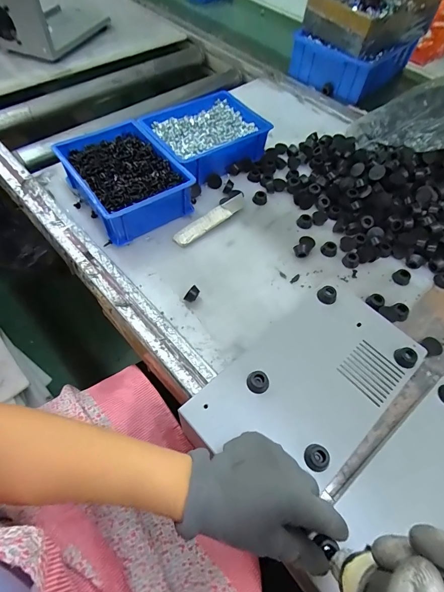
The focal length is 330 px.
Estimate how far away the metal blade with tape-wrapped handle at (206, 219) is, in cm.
51.5
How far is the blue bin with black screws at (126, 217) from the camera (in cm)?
52.1
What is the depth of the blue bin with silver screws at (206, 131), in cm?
59.2
